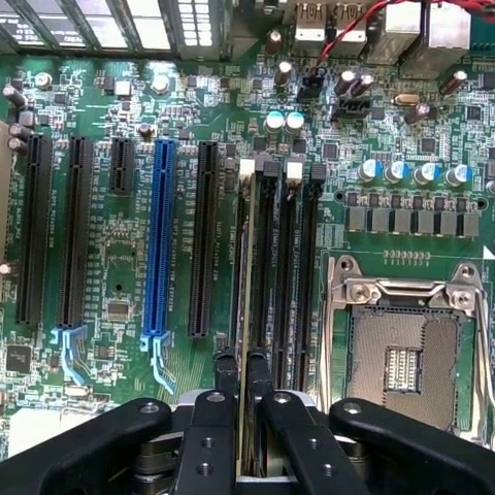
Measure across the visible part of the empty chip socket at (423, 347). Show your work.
Real size ≈ 7.6 cm
Edge pixels: (321, 341), (489, 351)
Size in the image = √((489 - 321)² + (351 - 341)²) = 168 px
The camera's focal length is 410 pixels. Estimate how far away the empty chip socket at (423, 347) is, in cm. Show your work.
Depth = focal length × real size / size in the image = 410 × 7.6 / 168 = 18.5 cm
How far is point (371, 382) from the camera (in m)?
0.187
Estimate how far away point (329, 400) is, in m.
0.186
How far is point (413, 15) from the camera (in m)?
0.166
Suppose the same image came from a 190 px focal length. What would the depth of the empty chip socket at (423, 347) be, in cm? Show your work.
Depth = focal length × real size / size in the image = 190 × 7.6 / 168 = 8.6 cm
